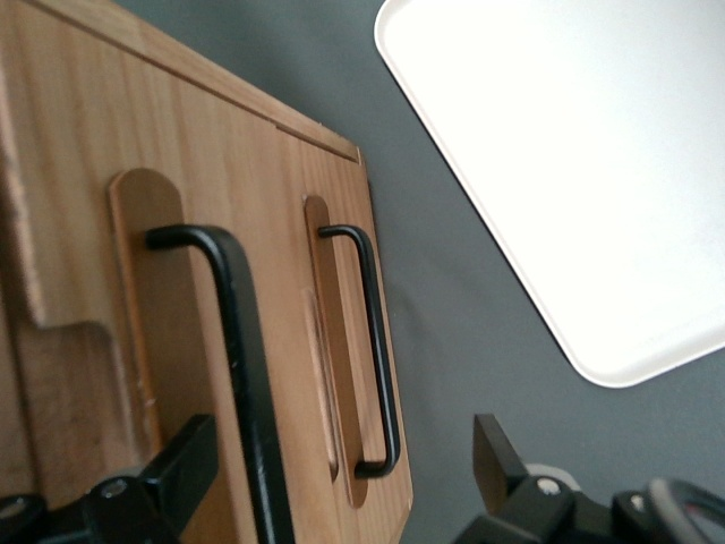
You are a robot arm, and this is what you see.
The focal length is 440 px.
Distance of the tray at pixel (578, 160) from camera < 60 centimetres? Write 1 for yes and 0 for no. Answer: 1
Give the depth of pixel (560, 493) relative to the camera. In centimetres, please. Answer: Approx. 9.2 centimetres.
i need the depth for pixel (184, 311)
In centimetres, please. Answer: Approx. 15.6 centimetres.
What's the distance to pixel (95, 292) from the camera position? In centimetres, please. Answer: Approx. 12.7 centimetres.
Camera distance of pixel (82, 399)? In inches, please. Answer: Approx. 4.8 inches.
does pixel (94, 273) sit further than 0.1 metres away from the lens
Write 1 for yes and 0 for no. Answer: 1
